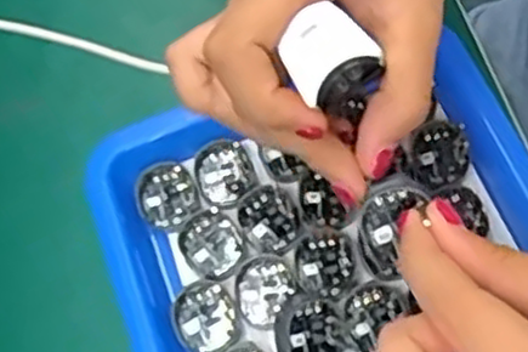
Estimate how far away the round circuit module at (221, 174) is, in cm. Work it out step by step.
Edges: (224, 140), (224, 208)
Actual size ≈ 3.0 cm
Size in the image = 208 - 140 = 68 px
Focal length ≈ 820 px
Depth = focal length · actual size / size in the image = 820 · 3.0 / 68 = 36.2 cm
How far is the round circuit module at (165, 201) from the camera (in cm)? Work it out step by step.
Edges: (169, 161), (169, 231)
Actual size ≈ 3.0 cm
Size in the image = 231 - 161 = 70 px
Depth = focal length · actual size / size in the image = 820 · 3.0 / 70 = 35.1 cm
